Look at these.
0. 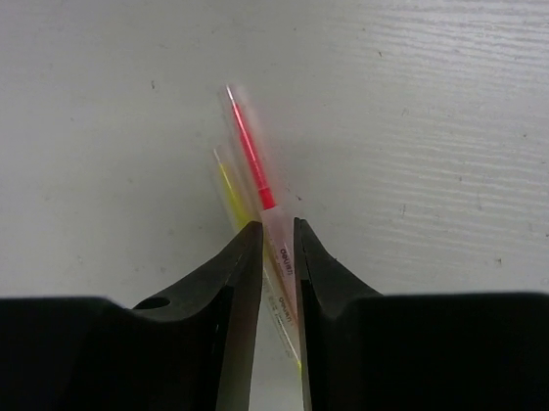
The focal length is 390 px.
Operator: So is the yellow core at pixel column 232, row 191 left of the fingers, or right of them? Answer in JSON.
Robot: {"result": "left"}
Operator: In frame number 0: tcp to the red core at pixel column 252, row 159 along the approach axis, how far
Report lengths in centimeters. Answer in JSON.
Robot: {"result_cm": 3.1}
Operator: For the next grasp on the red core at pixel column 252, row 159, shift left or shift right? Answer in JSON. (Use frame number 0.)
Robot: {"result": "left"}
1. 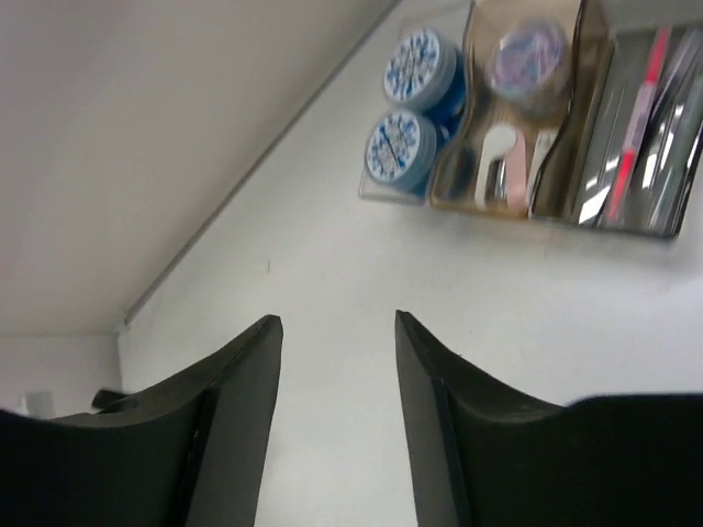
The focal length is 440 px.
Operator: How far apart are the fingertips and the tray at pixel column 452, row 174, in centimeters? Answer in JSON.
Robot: {"result_cm": 22.3}
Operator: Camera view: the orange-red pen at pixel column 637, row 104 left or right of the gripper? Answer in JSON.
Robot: {"result": "right"}
